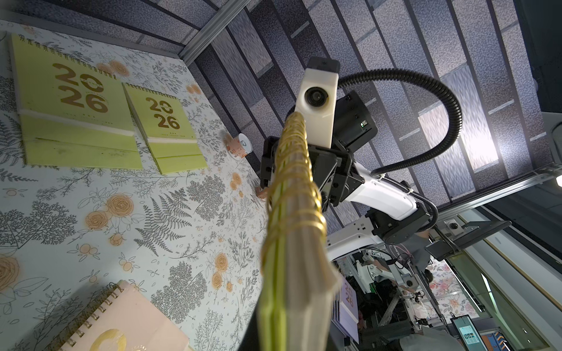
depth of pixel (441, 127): 70 centimeters
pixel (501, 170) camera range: 71 centimeters
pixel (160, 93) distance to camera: 53 centimeters
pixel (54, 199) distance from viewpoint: 28 centimeters
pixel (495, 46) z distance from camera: 60 centimeters
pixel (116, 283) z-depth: 29 centimeters
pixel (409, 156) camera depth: 75 centimeters
